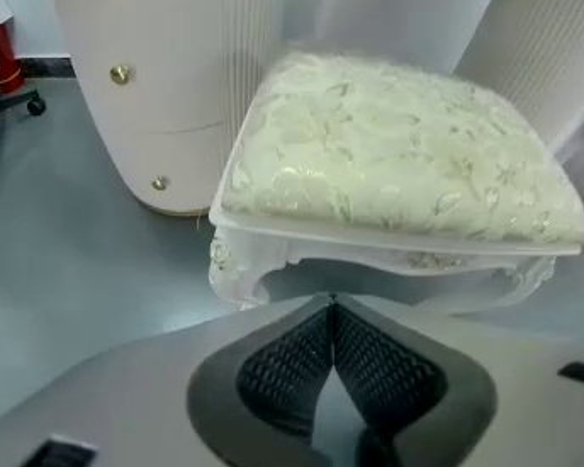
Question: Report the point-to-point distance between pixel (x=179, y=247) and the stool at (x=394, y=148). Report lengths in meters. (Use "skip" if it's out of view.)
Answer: Roughly 0.510 m.

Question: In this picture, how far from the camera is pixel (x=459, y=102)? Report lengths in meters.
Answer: I'd say 0.200 m.

